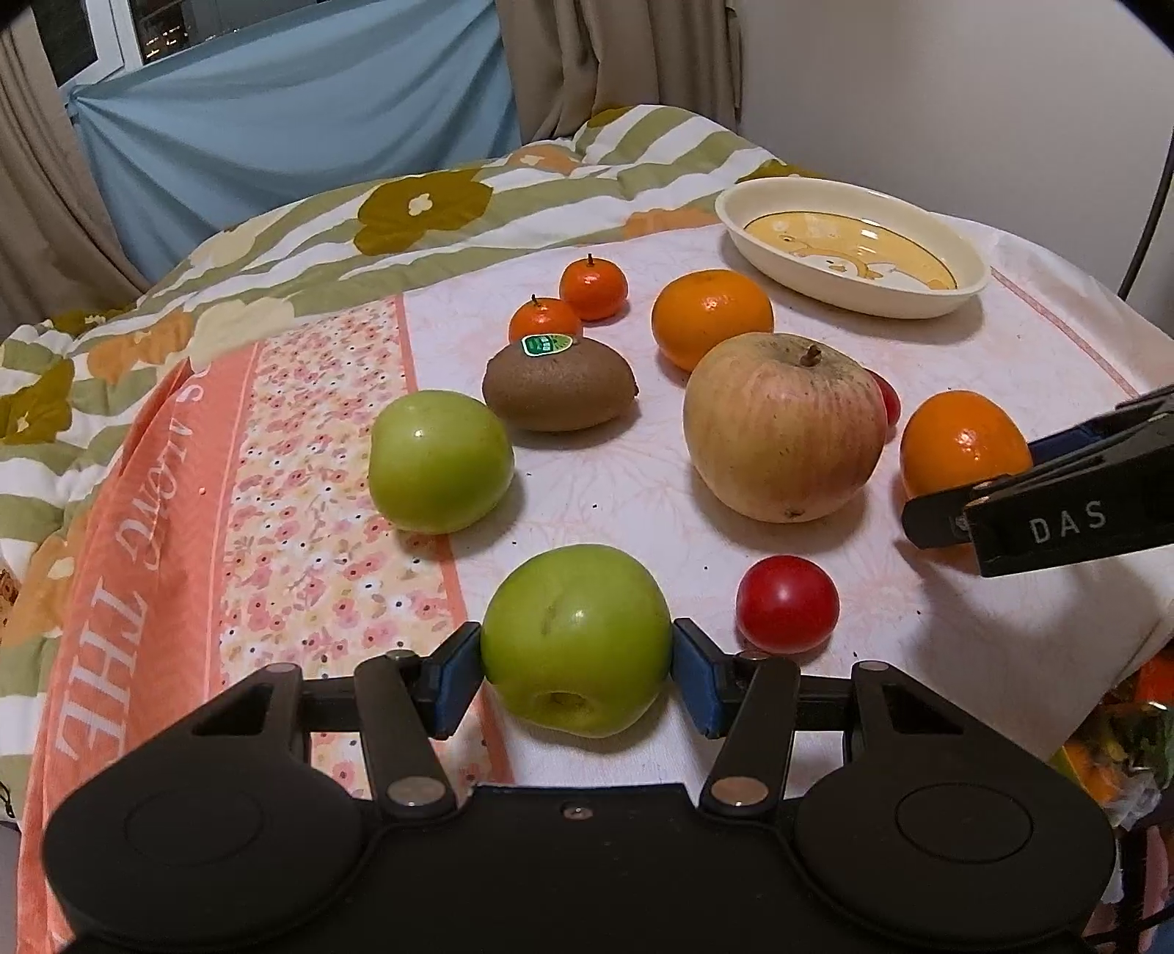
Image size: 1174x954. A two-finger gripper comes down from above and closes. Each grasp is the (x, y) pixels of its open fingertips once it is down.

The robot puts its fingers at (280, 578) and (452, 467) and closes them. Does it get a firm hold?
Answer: No

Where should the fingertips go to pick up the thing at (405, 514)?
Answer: [[357, 519], [539, 443]]

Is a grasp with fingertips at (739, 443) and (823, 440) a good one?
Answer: No

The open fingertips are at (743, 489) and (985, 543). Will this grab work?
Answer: No

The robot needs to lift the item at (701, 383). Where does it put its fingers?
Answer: [[662, 407], [900, 468]]

